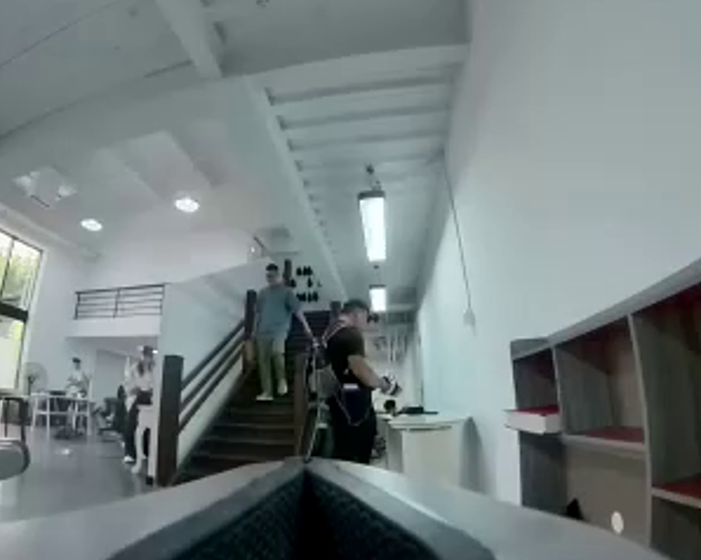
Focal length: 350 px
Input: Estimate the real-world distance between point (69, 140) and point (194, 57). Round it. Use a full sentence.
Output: The Euclidean distance from point (69, 140) to point (194, 57) measures 4 feet.
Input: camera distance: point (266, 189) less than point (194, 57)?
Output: No.
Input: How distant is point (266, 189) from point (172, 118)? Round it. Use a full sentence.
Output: Point (266, 189) lies at a distance from point (172, 118) of about 3 feet.
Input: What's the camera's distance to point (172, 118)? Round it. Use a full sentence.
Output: In this image, the depth of point (172, 118) is roughly 6 feet.
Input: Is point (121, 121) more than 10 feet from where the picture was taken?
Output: No.
